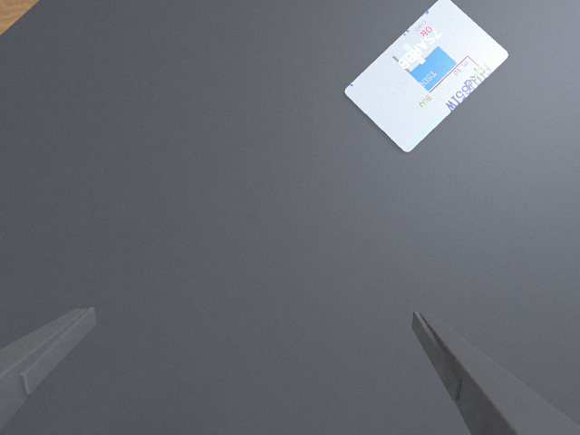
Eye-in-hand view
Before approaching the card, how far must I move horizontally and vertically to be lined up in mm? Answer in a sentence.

To center the card on the tool axis, the gripper moves 90 millimetres to the right and 77 millimetres up.

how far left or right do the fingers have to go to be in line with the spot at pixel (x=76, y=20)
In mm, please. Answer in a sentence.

With respect to the gripper tips, the lateral displacement of the spot at pixel (x=76, y=20) is 128 millimetres to the left.

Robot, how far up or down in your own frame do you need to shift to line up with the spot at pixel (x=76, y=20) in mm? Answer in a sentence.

The up/down offset of the spot at pixel (x=76, y=20) from the tool axis, in the tool frame, is 111 millimetres up.

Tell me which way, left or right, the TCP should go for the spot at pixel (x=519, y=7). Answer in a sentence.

The lateral correction needed for the spot at pixel (x=519, y=7) is to the right.

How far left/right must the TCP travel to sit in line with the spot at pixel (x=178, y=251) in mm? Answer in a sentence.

Relative to the jaws, the side-to-side position of the spot at pixel (x=178, y=251) is 57 millimetres to the left.

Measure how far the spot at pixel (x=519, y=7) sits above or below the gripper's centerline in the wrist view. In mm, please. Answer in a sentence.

In the gripper's frame, the spot at pixel (x=519, y=7) sits relative to its pointing line, up or down, at 116 millimetres up.

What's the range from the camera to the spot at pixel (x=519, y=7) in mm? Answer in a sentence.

The camera sees the spot at pixel (x=519, y=7) at a depth of 216 millimetres.

